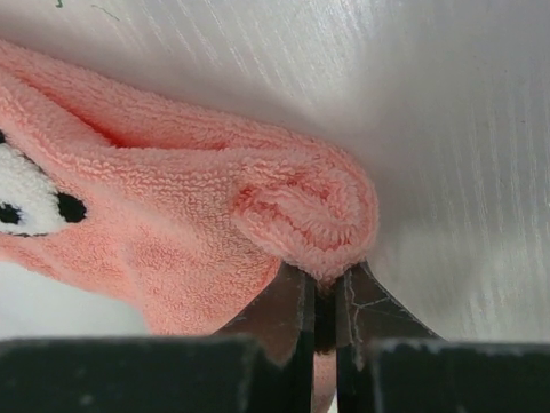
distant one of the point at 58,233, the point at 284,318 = point at 58,233
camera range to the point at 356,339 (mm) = 76
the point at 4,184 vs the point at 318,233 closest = point at 318,233
